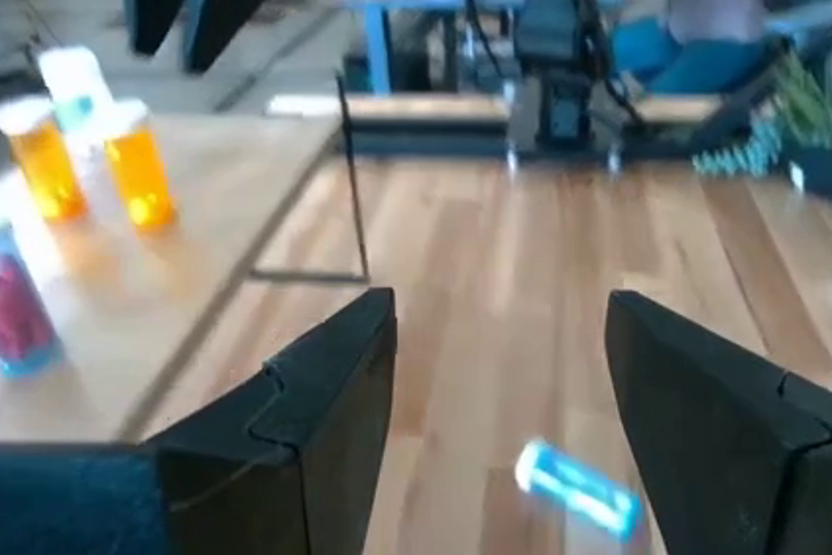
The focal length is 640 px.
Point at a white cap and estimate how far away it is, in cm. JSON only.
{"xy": [24, 113], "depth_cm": 32.0}
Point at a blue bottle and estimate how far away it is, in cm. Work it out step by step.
Pixel: (553, 473)
Edge pixels: (518, 458), (636, 517)
Span in pixels = sqrt((636 - 518)^2 + (517 - 458)^2) = 132 px
True span ≈ 6.6 cm
Distance from the camera = focal length * true span / span in pixels = 640 * 6.6 / 132 = 32.0 cm
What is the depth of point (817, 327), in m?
0.453
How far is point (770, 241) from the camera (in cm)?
54.8
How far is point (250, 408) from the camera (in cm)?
6.4
